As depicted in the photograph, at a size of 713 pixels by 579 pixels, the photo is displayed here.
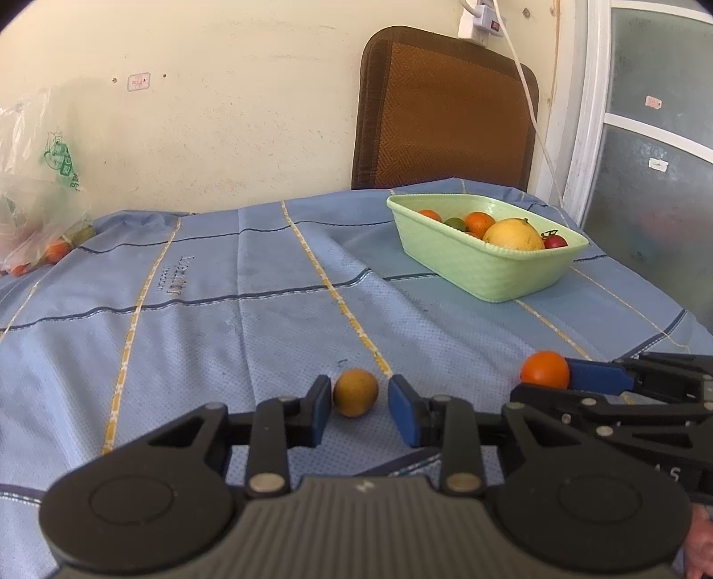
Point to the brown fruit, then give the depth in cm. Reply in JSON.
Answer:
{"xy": [355, 392], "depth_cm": 15.1}

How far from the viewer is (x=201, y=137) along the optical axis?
0.388 metres

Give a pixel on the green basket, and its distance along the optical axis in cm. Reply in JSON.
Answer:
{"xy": [481, 275], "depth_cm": 25.9}

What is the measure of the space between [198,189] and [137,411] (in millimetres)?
389

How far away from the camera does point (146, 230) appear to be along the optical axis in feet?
1.240

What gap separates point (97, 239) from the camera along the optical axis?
0.335 metres

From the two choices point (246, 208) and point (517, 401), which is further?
point (246, 208)

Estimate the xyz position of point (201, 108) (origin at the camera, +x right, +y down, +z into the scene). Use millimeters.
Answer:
(-230, -278, 366)

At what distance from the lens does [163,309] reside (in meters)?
0.222

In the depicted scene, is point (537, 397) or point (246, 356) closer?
point (537, 397)

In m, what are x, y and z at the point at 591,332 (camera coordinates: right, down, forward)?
(0.201, 0.023, 0.245)

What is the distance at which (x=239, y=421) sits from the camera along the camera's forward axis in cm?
9.3

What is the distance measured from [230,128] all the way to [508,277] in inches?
16.28

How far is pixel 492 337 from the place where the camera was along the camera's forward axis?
0.734ft

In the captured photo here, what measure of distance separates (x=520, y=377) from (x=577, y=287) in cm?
21.2

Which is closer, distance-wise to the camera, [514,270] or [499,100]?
[514,270]

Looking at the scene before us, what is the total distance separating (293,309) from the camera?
24.0cm

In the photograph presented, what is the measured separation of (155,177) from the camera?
1.279 ft

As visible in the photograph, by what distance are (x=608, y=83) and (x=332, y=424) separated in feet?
2.487
